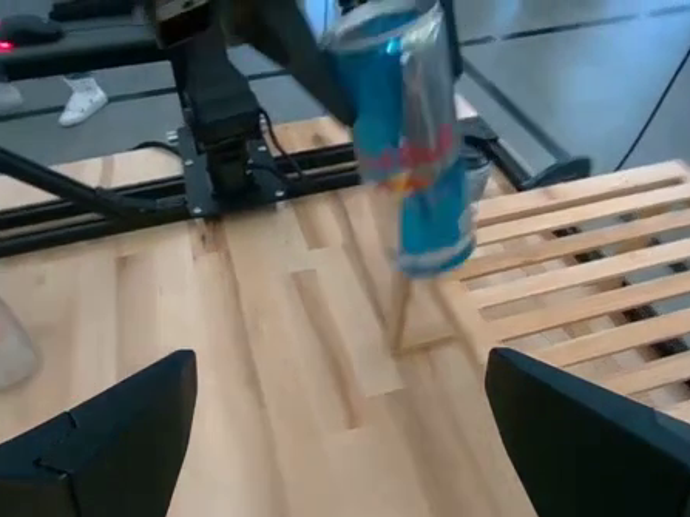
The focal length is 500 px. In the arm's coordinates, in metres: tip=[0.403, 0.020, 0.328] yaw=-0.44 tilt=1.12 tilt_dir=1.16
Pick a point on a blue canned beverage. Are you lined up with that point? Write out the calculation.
Blue canned beverage: pixel (416, 142)
Going straight down, the gripper lands: below the image
Gap right in the image ≈ 0.039 m
Gap up in the image ≈ 0.138 m
Image right, in the arm's axes = (cos(yaw), sin(yaw)) = (cos(-0.44), sin(-0.44)) = (0.905, -0.426)
Image up, in the arm's axes = (-sin(yaw), cos(yaw)) = (0.426, 0.905)
Move = gap right * image right + gap up * image up = 0.039 * (0.905, -0.426) + 0.138 * (0.426, 0.905) = (0.094, 0.108) m
Goal = tip + move = (0.403, 0.020) + (0.094, 0.108) = (0.497, 0.128) m
Distance to move = sqrt(0.094^2 + 0.108^2) = 0.143 m
Lined up (within 0.02 m)? 0.143 >= 0.02, so no
